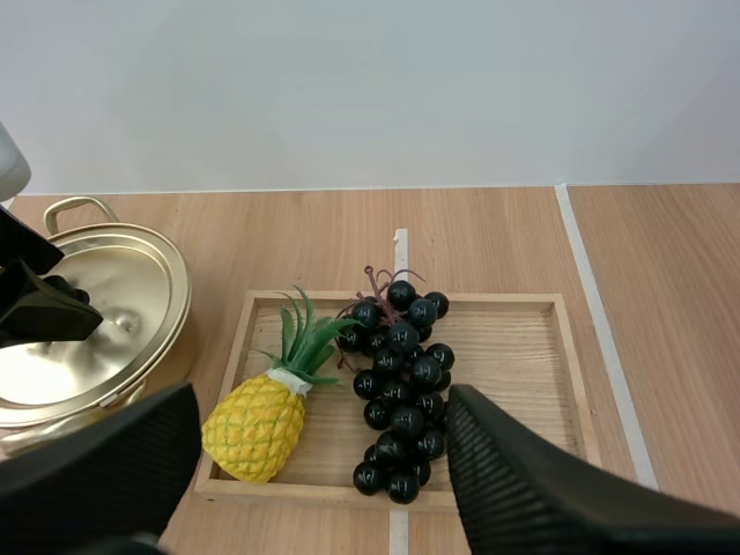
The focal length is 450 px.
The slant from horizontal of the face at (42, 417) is 30 degrees.
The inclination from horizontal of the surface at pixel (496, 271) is 0 degrees.
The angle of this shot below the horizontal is 53 degrees.
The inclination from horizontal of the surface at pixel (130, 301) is 9 degrees.
